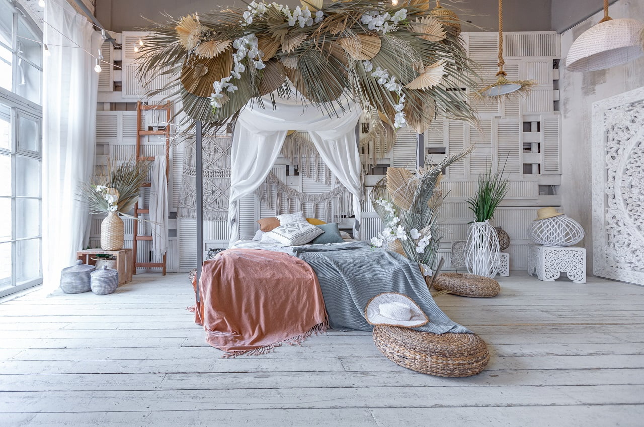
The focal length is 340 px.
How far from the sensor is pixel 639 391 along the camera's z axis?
5.67 feet

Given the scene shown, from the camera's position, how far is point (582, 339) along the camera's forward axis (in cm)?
239

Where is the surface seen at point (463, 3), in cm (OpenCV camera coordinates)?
(205, -305, 487)

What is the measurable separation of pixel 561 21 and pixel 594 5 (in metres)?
0.49

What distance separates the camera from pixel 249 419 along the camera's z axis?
150cm

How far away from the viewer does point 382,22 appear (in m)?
1.97

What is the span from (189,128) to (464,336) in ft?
7.41

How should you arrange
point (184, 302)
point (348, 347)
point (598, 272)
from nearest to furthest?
point (348, 347), point (184, 302), point (598, 272)

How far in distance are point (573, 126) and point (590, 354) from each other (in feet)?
12.2

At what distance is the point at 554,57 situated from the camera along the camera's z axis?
481cm

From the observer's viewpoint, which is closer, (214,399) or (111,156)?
(214,399)

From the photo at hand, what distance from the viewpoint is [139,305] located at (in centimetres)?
320

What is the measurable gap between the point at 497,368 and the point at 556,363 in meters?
0.39

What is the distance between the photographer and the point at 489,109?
15.8 feet

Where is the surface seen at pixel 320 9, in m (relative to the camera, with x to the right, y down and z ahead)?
(-0.01, -1.22, 2.01)

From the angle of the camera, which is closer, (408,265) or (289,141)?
(408,265)

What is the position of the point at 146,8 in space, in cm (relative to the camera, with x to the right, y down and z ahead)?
(-250, -292, 479)

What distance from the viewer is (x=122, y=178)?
4.23 metres

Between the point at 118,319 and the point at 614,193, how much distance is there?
555 centimetres

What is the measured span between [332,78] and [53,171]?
138 inches

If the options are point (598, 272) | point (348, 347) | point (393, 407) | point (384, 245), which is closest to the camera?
point (393, 407)

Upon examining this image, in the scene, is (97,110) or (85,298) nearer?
(85,298)

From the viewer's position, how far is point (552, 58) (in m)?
4.81
